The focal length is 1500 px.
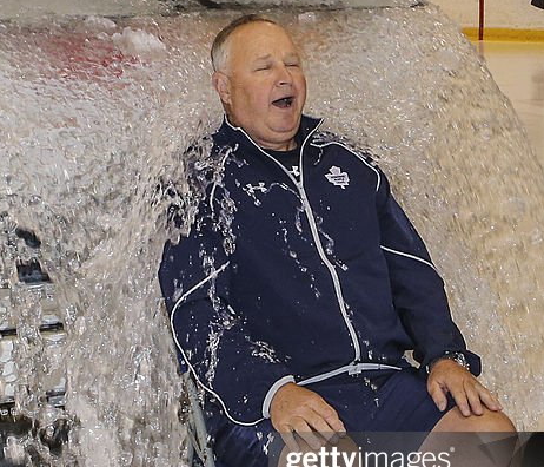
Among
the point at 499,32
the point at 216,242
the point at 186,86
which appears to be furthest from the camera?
the point at 499,32

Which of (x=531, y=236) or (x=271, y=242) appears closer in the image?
(x=271, y=242)

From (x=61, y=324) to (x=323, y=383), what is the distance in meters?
0.70

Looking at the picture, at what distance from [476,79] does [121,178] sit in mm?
1052

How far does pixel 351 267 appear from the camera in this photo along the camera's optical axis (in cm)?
282

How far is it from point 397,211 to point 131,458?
714 millimetres

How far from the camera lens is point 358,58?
3636 mm

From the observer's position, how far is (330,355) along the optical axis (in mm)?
2756

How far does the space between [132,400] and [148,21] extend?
0.95 m

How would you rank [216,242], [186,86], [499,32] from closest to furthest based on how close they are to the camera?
[216,242] < [186,86] < [499,32]

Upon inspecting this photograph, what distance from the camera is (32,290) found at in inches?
122

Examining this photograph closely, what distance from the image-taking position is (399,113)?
11.6ft

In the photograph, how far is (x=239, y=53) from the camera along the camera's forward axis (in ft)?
9.42

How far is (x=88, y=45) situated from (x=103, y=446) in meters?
0.89

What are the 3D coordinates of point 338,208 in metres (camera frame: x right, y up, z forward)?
(0.12, 0.05, 2.84)

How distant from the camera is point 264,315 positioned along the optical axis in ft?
9.10

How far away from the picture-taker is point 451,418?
8.73 feet

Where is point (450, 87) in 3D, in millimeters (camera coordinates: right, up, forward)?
(424, 346, 3660)

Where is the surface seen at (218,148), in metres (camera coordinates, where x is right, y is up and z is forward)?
(-0.10, 0.16, 2.87)

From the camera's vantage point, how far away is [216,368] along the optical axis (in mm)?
2664

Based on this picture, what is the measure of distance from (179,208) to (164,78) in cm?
55

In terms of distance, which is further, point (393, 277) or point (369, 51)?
point (369, 51)

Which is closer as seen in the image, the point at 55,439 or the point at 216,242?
the point at 216,242
